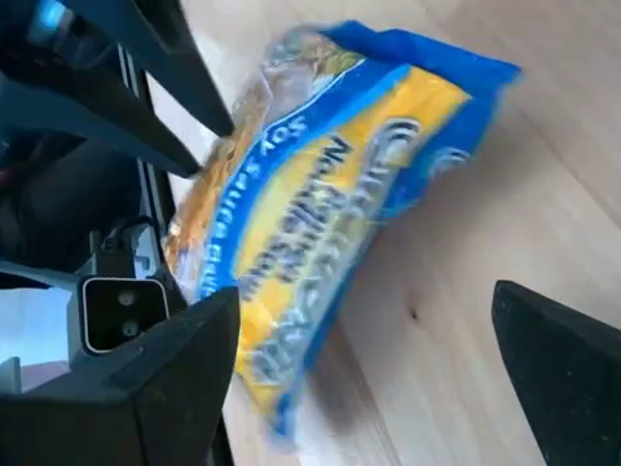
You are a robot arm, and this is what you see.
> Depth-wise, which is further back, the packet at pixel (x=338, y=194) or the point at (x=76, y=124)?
the point at (x=76, y=124)
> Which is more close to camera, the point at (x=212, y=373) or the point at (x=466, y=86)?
the point at (x=212, y=373)
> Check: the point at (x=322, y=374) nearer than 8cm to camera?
no
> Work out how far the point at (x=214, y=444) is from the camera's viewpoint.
21.0cm
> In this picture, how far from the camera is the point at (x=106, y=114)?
16.7cm
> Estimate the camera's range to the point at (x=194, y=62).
16.1cm
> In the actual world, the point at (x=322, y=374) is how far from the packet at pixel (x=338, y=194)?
7.8cm
